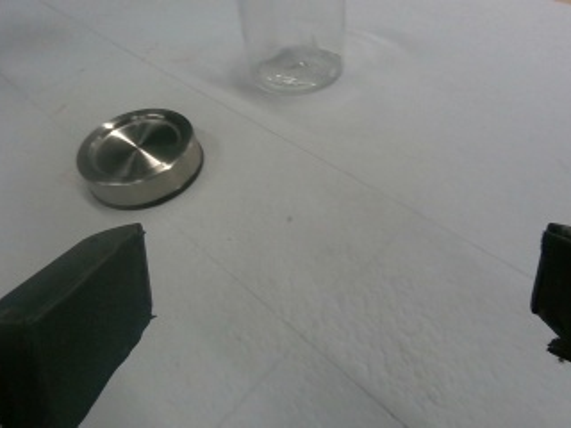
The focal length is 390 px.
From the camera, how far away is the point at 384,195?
0.219m

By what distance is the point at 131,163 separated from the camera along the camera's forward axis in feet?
0.756

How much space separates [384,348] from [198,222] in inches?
4.70

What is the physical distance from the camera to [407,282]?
18.3 centimetres

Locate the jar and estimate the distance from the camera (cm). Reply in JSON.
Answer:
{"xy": [291, 43], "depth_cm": 27.1}

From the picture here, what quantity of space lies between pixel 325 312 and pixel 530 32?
306mm

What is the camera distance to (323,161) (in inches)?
9.51

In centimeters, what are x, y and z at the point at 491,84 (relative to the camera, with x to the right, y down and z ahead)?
(15.1, -9.5, 27.5)

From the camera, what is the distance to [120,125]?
0.253 metres

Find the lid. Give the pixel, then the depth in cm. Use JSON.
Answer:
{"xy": [140, 156], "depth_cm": 23.4}

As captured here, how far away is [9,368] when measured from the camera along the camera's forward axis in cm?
5.6

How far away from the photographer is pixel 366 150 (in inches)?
9.60

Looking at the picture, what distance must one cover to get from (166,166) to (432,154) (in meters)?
0.159

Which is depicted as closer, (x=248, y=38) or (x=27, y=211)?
(x=27, y=211)

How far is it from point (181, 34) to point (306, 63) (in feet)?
0.500

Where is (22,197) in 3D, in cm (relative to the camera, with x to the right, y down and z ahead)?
(-16.3, -1.1, 24.7)

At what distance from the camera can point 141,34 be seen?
373mm

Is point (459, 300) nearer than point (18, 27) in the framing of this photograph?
Yes
